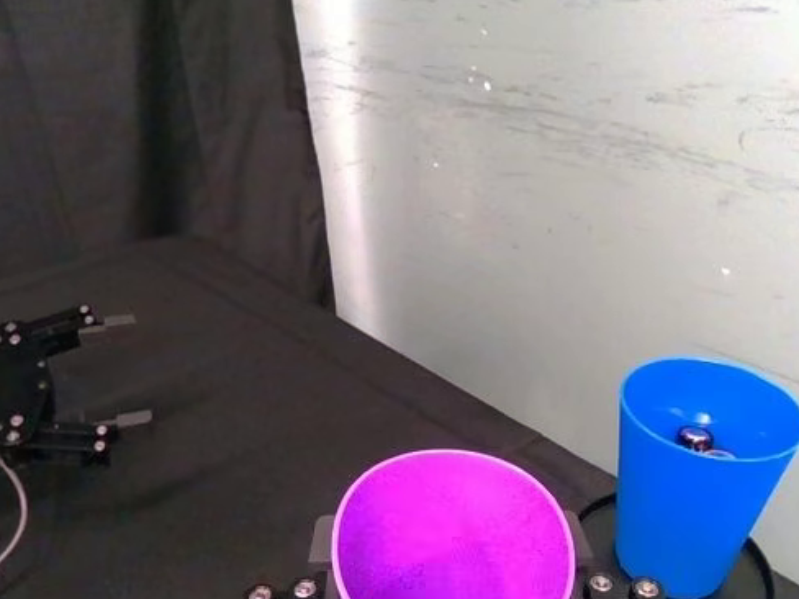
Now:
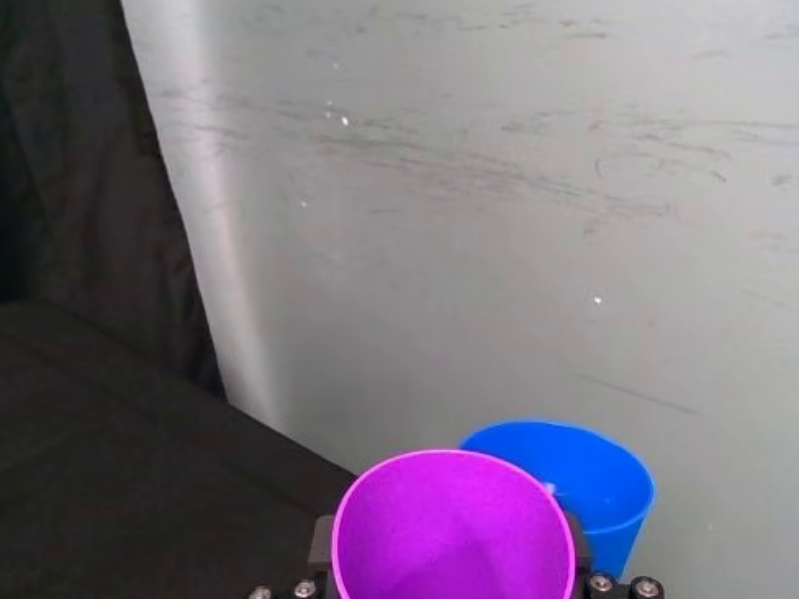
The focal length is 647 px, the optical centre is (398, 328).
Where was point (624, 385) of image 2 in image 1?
[743, 356]
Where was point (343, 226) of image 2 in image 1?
[472, 187]
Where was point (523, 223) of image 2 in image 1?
[657, 192]
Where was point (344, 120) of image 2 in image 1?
[486, 85]
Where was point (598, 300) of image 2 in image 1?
[725, 271]
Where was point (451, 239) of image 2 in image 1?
[580, 205]
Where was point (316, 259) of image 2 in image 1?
[442, 217]
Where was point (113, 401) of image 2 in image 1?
[269, 326]
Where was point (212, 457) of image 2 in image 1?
[360, 379]
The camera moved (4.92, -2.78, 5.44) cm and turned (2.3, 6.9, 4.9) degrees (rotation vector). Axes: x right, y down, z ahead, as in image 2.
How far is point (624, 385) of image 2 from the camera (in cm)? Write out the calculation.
In image 1: (743, 356)
Lens distortion: small
With the camera's turn undone = (743, 356) rotated by (-2.3, -6.9, -4.9) degrees = (651, 355)
Parallax in y = 355 - 385 = -30 px
Pixels from centre = 355 - 328 = 27 px
Depth = (focal length × move down - pixels from centre × move ahead) / parallax = (647 × (-2.78) - 27 × 5.44) / (-30) = (-1798.66 - 146.88) / (-30) = -1945.54 / (-30) = 64.9 cm
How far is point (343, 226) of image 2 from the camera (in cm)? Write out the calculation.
In image 1: (472, 187)
Lens distortion: small
With the camera's turn undone = (472, 187) rotated by (-2.3, -6.9, -4.9) degrees = (383, 212)
Parallax in x = 383 - 343 = 40 px
Pixels from centre = 383 - 398 = -15 px
Depth = (focal length × move right - pixels from centre × move ahead) / parallax = (647 × 4.92 - (-15) × 5.44) / 40 = (3183.24 - (-81.6)) / 40 = 3264.84 / 40 = 81.6 cm
